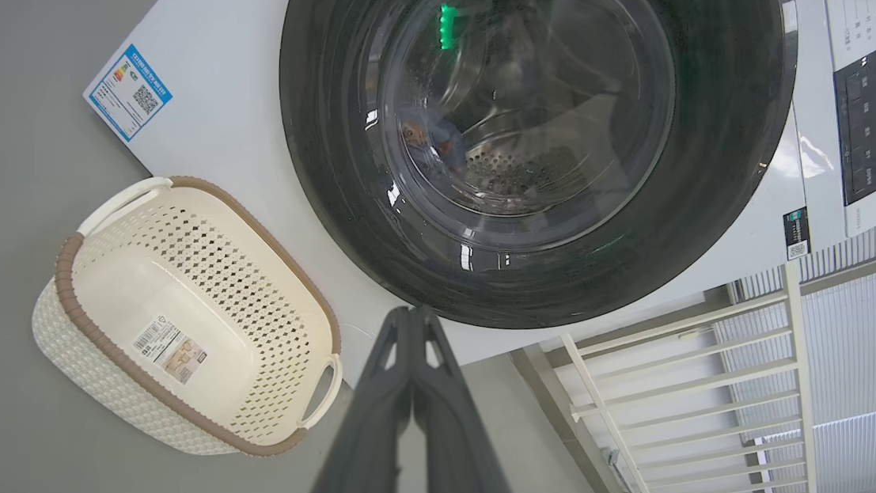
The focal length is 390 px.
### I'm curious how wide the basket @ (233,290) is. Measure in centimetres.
28.7

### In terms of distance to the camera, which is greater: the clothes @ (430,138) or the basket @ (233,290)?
basket

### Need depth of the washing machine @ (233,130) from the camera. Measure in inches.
17.6

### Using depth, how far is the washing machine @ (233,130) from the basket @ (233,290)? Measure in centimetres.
20.9

